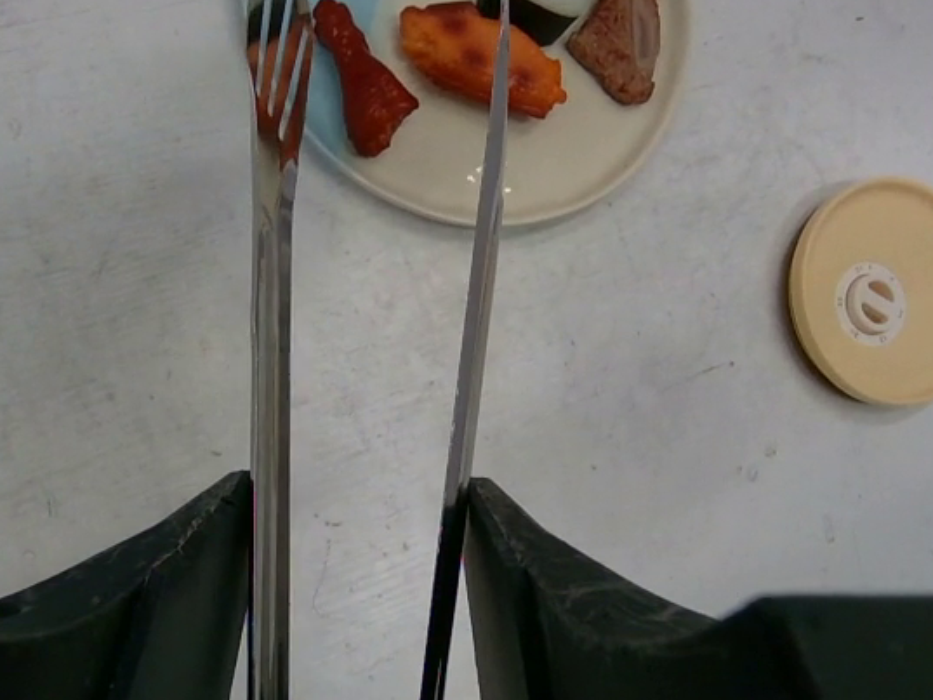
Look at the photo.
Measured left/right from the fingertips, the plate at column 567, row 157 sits 0.088 m to the right.
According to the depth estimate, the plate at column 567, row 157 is 0.311 m from the camera.
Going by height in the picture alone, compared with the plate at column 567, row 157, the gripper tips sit lower.
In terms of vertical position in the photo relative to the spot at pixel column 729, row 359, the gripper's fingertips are further down.
